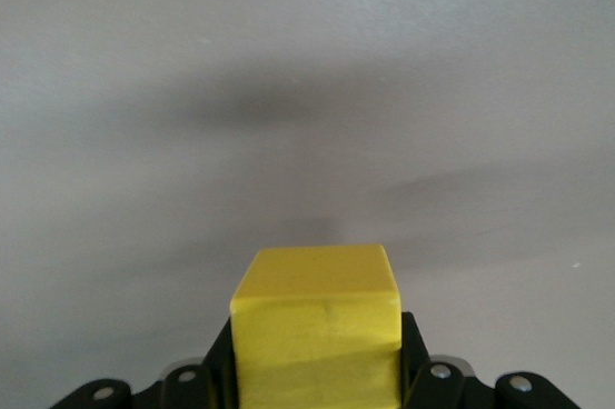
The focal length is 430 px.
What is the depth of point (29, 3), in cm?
19.6
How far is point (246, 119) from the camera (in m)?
0.213
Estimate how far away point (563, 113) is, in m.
0.212
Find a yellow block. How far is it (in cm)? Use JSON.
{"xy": [315, 310], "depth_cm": 12.6}
